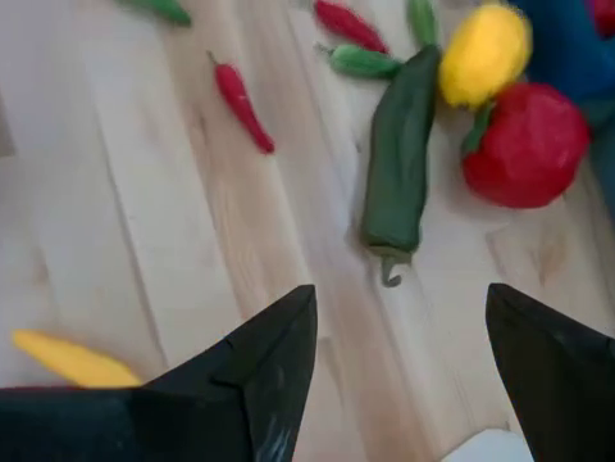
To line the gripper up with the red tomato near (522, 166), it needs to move 69 mm to the right.
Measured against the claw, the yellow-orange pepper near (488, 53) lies right.
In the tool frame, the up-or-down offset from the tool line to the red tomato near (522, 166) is 14 mm up.
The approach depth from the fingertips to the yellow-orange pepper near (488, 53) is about 156 mm.
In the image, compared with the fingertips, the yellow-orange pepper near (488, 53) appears higher.
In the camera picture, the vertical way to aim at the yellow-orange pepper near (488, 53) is up.
